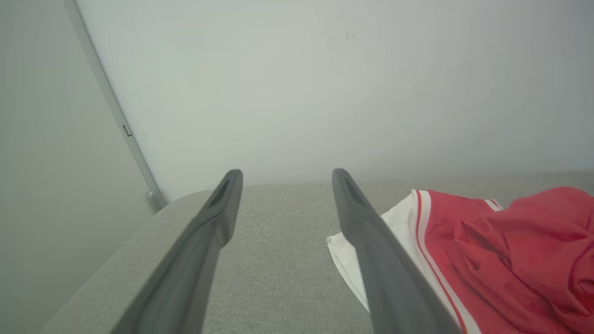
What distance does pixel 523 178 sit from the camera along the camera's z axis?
1.145 feet

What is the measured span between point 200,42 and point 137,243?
45.7cm

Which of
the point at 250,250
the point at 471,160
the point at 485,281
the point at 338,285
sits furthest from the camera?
the point at 471,160

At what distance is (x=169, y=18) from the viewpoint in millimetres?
526

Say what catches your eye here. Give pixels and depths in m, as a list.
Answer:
- crumpled garment [501, 251]: 0.196 m
- grey fabric bench [278, 260]: 0.269 m

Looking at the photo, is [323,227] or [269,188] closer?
[323,227]

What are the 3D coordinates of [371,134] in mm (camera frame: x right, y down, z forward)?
(188, -63, 562)

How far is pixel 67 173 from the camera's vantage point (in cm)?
50.5

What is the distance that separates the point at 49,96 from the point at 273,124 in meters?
0.510

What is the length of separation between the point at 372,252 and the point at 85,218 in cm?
72.8

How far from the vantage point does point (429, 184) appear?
37.2cm

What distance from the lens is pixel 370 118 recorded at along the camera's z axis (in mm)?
547

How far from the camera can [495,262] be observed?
18.9cm

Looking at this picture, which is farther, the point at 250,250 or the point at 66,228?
the point at 66,228

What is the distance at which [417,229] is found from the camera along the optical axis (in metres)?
0.254

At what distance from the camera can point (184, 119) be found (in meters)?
0.633

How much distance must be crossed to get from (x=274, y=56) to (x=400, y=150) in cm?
38.1

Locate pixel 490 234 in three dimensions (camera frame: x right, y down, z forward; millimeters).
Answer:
(182, 69, 203)
